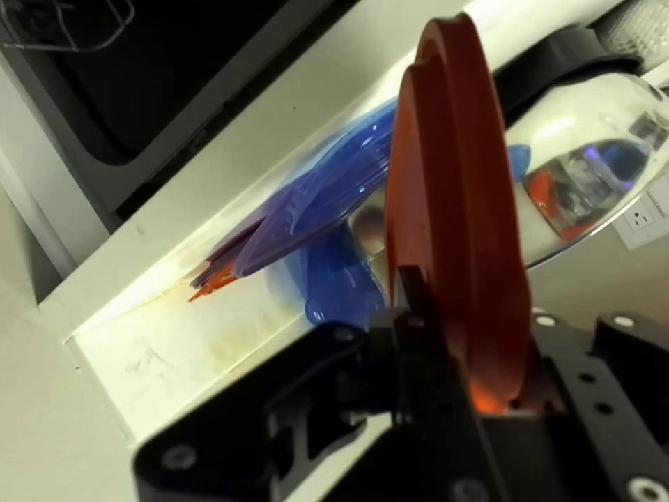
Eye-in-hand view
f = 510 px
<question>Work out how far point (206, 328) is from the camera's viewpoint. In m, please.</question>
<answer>approx. 0.554 m</answer>
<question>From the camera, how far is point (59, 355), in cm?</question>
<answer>approx. 44.8 cm</answer>
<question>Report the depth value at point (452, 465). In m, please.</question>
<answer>approx. 0.074 m</answer>
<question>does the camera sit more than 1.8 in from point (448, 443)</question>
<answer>yep</answer>
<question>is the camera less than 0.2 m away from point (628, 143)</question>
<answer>nope</answer>
